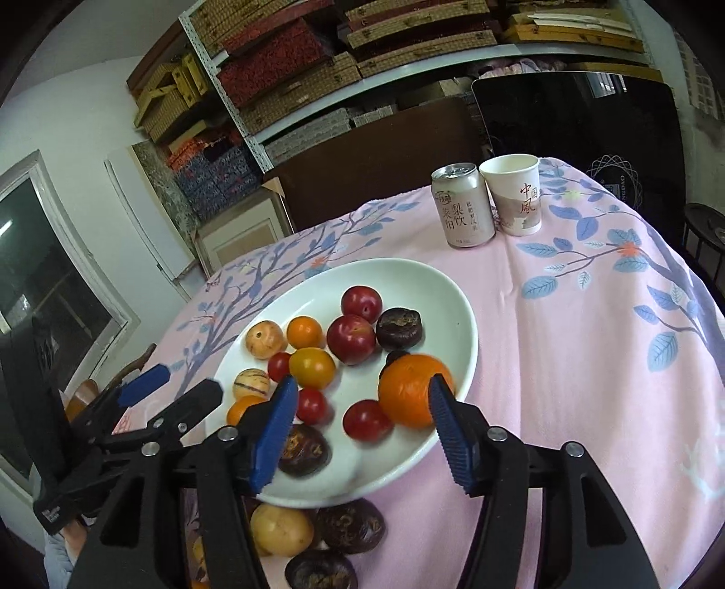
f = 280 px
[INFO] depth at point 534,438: 13.5 centimetres
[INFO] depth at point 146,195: 106.9 centimetres
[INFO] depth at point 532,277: 22.8 centimetres
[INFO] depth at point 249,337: 28.8 centimetres
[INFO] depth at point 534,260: 24.3 centimetres
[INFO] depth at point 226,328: 40.7 centimetres
